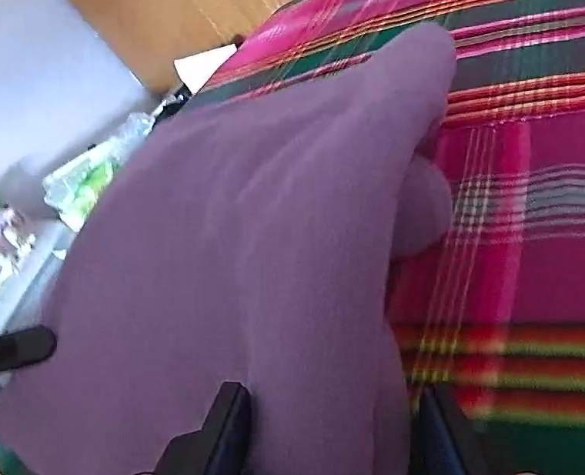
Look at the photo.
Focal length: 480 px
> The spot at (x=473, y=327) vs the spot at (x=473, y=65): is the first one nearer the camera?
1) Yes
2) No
1
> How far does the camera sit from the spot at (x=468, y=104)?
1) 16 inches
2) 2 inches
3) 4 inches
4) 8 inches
4
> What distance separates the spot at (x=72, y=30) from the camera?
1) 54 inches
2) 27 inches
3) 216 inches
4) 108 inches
1
